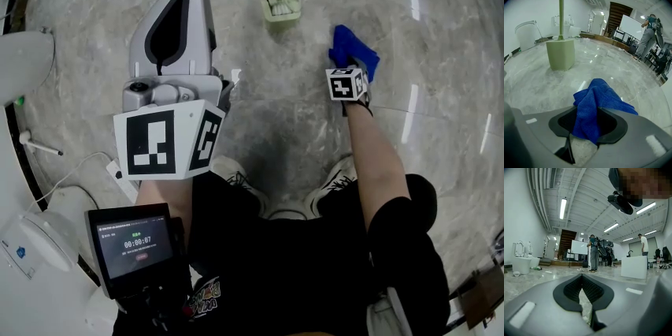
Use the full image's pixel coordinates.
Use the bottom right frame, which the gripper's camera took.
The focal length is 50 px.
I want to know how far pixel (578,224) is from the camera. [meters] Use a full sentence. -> Pixel (578,224) has a depth from the camera of 3.041 meters.
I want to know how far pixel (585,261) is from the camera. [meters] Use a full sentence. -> Pixel (585,261) has a depth from the camera of 2.864 meters.
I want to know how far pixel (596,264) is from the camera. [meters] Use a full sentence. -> Pixel (596,264) has a depth from the camera of 2.006 meters.
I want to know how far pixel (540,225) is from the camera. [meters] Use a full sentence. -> Pixel (540,225) has a depth from the camera of 1.917 meters.
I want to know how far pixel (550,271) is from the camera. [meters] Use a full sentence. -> Pixel (550,271) has a depth from the camera of 1.288 meters.
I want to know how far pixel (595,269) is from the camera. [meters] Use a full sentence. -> Pixel (595,269) has a depth from the camera of 1.945 meters.
